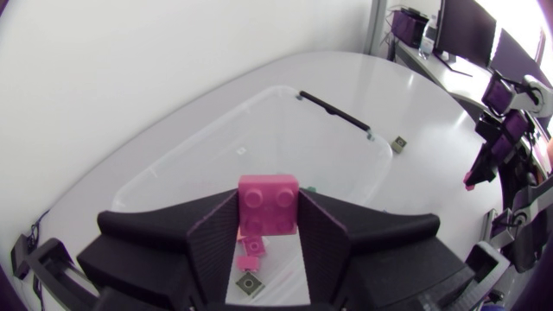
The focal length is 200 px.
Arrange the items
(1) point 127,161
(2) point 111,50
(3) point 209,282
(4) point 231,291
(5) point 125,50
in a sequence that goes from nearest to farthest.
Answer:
(3) point 209,282 < (4) point 231,291 < (2) point 111,50 < (5) point 125,50 < (1) point 127,161

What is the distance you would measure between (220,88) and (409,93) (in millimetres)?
661

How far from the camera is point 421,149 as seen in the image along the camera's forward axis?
0.398 m

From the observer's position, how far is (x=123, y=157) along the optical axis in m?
0.432

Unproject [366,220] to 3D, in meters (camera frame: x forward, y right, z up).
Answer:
(0.051, 0.030, -0.025)

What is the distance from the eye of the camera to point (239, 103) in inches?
21.42

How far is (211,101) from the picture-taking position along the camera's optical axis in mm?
561

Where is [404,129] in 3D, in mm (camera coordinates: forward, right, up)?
(447, 377, 33)

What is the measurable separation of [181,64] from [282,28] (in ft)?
1.311

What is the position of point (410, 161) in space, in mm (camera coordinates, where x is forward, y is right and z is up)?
(377, 340, -50)

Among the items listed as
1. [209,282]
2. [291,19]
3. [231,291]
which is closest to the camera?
[209,282]

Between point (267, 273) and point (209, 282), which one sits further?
point (267, 273)

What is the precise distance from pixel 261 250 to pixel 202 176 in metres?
0.148

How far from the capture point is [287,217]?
10.1 cm

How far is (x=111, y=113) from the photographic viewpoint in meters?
0.396

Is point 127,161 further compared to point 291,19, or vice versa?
point 291,19

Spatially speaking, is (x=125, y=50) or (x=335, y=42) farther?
(x=335, y=42)

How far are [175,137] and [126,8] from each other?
361mm

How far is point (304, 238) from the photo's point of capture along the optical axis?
86mm

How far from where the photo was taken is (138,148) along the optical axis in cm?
45.3

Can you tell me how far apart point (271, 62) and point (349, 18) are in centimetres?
64.0

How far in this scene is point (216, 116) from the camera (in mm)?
513

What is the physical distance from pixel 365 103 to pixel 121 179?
2.318 ft
